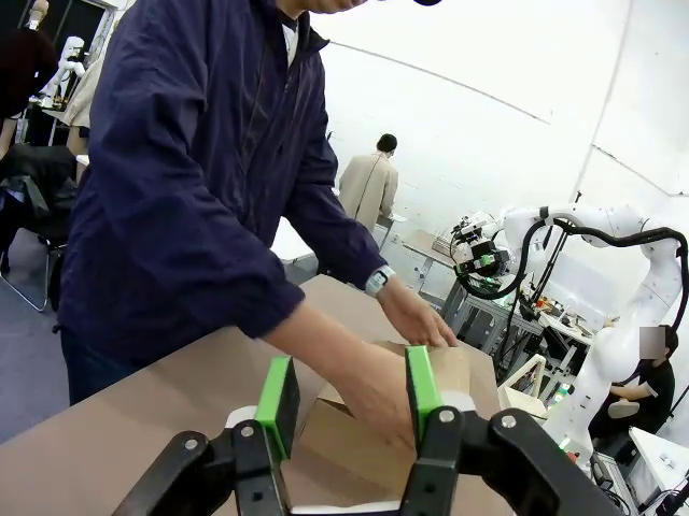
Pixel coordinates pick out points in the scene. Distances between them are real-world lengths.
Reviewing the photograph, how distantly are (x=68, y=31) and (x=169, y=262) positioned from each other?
460.0 centimetres

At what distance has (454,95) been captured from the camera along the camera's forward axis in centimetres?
391.3

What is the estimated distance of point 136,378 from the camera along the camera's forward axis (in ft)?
1.533

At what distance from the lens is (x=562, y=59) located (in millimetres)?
3433

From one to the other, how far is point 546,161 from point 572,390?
11.834 feet

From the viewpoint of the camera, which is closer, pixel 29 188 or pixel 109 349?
pixel 109 349

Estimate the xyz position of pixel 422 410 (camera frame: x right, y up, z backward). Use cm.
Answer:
(2.3, -4.3, -10.9)

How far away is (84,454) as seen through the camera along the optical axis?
31.6 centimetres

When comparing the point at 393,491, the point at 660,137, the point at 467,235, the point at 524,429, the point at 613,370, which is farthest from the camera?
the point at 660,137

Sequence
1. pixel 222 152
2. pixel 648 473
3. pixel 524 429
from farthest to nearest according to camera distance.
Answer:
pixel 648 473, pixel 222 152, pixel 524 429

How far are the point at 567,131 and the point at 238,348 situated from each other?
4271 millimetres

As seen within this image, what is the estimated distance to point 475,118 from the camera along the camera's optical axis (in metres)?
3.914

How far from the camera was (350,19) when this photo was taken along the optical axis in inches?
158.25

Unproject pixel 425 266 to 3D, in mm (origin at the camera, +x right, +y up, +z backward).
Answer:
(554, -16, -2675)

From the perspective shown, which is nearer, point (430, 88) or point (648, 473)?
point (648, 473)

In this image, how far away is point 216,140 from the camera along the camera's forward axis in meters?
0.512

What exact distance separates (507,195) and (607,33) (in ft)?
7.796

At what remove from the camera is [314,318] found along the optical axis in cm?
40.7

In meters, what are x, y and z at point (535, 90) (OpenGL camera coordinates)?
(2.070, 1.888, -3.633)

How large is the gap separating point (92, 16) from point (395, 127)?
151.87 inches

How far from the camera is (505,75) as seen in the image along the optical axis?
369.2 cm

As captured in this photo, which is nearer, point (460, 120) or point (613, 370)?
point (613, 370)

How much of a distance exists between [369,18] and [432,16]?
0.733 m
